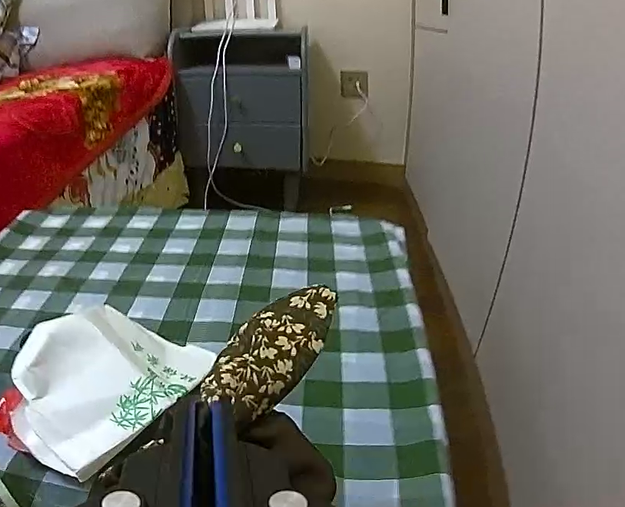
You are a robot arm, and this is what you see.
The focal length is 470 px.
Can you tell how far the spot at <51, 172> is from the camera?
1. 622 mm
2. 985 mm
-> 1
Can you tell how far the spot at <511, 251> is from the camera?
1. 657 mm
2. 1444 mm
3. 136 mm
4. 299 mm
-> 1
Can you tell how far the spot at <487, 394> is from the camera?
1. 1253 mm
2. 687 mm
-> 2
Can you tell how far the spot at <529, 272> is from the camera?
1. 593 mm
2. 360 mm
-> 1
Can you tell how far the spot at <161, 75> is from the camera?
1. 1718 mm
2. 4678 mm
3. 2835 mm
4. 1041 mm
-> 4
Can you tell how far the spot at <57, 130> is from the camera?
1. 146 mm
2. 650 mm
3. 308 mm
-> 2
